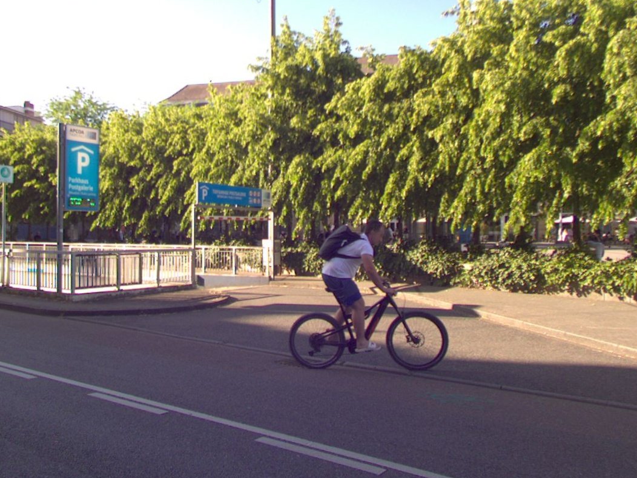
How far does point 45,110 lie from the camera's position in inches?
1964

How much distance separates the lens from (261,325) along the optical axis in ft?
35.7

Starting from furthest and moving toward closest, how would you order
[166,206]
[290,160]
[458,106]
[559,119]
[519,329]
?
[166,206] → [290,160] → [458,106] → [559,119] → [519,329]

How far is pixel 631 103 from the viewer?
12.5 meters

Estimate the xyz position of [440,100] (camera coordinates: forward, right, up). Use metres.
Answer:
(15.62, 2.94, 3.33)

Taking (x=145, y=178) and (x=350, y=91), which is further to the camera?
(x=145, y=178)

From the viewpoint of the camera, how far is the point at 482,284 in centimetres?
1628

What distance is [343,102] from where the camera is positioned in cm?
1773

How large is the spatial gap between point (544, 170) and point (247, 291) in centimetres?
870

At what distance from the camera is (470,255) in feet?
56.9

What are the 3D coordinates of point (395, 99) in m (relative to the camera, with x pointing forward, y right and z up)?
(17.81, 2.11, 3.88)

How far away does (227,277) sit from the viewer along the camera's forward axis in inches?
797

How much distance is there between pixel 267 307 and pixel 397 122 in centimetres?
655

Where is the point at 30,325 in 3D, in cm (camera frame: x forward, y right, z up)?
(1008, -508, -151)

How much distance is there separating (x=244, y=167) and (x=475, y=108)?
923cm

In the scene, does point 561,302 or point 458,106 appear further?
point 458,106

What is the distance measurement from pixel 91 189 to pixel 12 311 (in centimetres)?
341

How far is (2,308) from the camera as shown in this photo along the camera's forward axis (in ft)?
40.8

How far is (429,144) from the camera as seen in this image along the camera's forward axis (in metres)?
16.5

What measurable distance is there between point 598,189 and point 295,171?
27.1 feet

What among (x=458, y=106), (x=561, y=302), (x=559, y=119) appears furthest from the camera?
(x=458, y=106)

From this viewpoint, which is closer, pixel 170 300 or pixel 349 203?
pixel 170 300

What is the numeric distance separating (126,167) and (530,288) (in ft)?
63.5
